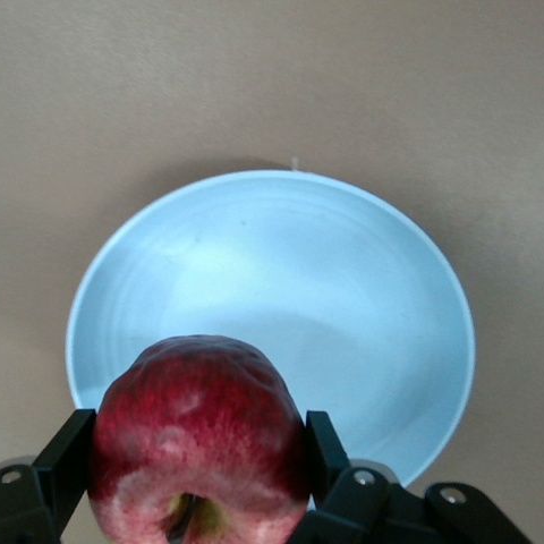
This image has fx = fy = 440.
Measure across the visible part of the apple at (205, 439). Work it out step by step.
Physical span ≈ 6.4 cm
Edge pixels: (93, 439), (303, 439)
Span in the image = 303 - 93 = 210 px
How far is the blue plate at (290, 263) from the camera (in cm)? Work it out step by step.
Physical span ≈ 18.6 cm
Edge pixels: (91, 265), (474, 356)
Span in the image = sqrt((474 - 91)^2 + (356 - 265)^2) = 394 px
Distance = focal length * physical span / span in the image = 440 * 18.6 / 394 = 20.8 cm
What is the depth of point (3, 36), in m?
0.201
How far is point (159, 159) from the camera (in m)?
0.214
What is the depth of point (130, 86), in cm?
20.5
